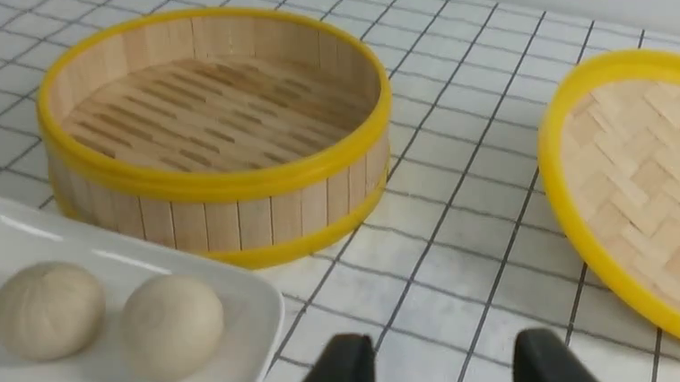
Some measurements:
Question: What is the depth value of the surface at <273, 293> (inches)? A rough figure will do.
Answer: Its depth is about 17 inches.

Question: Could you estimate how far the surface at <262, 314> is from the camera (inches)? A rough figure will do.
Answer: The surface at <262, 314> sits about 17 inches away.

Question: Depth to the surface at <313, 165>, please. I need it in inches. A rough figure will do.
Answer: Maybe 18 inches.

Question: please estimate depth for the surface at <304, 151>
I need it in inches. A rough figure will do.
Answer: About 21 inches from the camera.

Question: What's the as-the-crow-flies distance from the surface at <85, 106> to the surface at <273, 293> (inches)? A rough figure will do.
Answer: ~8 inches

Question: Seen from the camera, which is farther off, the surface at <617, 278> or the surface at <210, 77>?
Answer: The surface at <210, 77> is more distant.

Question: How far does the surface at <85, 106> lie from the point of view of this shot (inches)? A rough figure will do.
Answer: 22 inches.

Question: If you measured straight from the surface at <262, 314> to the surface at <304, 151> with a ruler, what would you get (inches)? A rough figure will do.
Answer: The distance is about 5 inches.

